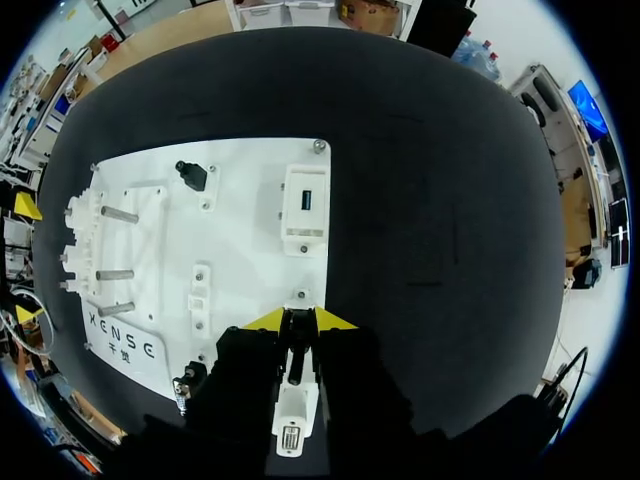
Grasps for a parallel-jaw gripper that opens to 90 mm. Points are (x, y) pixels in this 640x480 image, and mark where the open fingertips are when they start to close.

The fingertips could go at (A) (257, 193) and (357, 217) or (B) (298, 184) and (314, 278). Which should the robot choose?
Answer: A

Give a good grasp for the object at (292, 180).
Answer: [[269, 206], [342, 208]]

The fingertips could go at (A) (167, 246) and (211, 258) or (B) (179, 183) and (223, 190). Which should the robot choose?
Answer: B

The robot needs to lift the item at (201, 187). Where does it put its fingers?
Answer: [[188, 198], [215, 165]]

